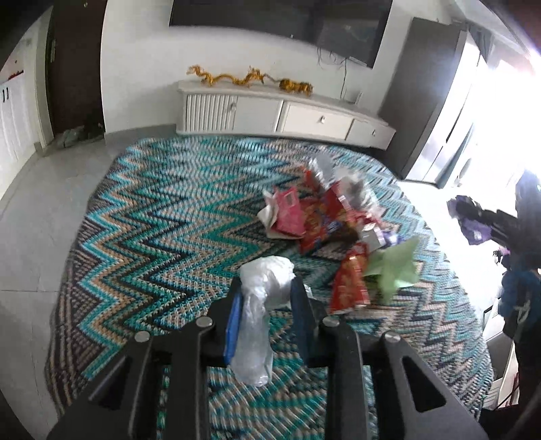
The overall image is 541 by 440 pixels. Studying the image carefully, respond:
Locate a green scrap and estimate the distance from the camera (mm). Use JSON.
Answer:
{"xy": [392, 267], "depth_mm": 192}

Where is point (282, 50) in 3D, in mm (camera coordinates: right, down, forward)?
(102, -1213, 1042)

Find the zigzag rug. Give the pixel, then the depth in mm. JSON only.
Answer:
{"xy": [152, 237], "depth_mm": 199}

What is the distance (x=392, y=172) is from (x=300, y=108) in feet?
3.67

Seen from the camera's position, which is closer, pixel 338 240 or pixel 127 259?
pixel 127 259

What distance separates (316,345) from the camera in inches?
2.56

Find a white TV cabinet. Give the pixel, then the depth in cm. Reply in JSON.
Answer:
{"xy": [287, 115], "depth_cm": 121.9}

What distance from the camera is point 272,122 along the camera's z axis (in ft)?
4.01

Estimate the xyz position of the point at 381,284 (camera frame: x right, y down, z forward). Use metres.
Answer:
(0.127, 0.063, 0.203)

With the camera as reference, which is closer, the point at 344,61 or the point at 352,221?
the point at 352,221

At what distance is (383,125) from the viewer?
1.46 metres

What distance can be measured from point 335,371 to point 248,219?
20.6 centimetres

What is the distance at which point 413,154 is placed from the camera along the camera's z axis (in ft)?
4.74

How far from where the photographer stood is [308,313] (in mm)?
82

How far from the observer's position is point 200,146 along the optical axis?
1.080 ft

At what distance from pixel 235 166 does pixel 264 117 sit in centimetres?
105.8

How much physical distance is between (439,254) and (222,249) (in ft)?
1.21

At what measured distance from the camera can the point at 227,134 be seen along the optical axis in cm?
119.5

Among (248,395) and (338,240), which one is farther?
(338,240)

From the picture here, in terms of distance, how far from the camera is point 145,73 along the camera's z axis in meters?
0.88

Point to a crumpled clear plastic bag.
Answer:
[260, 298]
